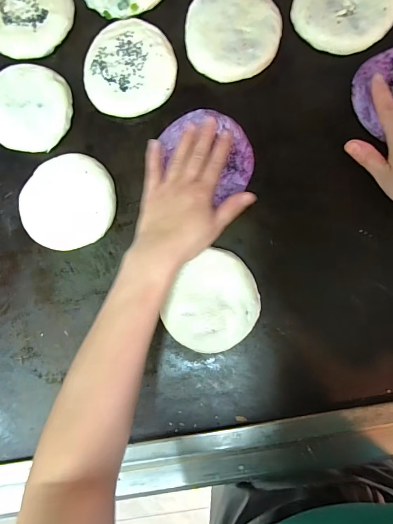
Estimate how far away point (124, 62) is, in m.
0.428
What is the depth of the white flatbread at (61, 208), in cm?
43.2
